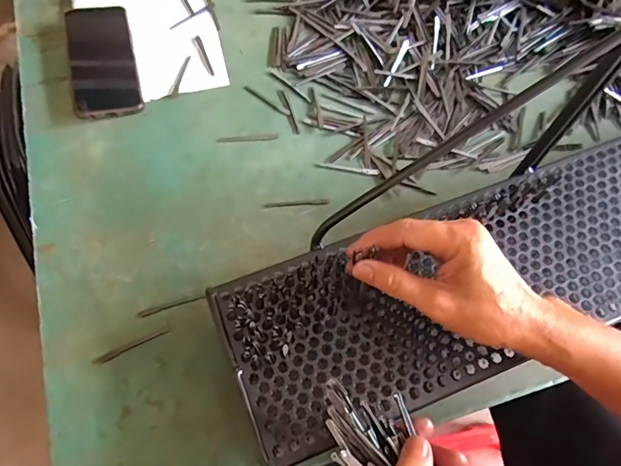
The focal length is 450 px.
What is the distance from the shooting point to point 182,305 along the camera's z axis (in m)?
0.428

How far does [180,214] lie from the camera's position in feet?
1.539

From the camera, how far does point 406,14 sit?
0.575m

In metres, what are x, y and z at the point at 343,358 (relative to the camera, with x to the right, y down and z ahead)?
(0.024, 0.095, 0.343)

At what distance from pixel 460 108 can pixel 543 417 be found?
1.144ft

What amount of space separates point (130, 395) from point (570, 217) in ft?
1.362

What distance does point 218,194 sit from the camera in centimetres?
48.0

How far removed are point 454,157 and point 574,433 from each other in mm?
306

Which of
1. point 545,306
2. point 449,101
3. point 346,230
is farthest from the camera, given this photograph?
point 449,101

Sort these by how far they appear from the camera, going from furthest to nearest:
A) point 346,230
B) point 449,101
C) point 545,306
point 449,101, point 346,230, point 545,306

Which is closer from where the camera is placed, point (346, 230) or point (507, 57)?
point (346, 230)

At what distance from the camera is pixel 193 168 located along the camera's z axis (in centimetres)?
49.3

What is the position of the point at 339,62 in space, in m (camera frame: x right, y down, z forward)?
(0.035, -0.209, 0.555)

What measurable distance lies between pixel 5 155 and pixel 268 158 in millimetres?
289

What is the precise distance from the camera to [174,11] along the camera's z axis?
587 millimetres

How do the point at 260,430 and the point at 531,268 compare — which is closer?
the point at 260,430

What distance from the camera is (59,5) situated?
1.944 ft

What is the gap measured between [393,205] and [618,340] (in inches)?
9.34

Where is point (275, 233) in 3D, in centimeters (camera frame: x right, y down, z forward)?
(-3.6, 0.1, 46.0)

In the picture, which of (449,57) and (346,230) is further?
(449,57)

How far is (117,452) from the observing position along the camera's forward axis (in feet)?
1.227

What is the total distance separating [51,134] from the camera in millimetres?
508

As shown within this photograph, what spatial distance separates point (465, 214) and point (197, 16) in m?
0.437
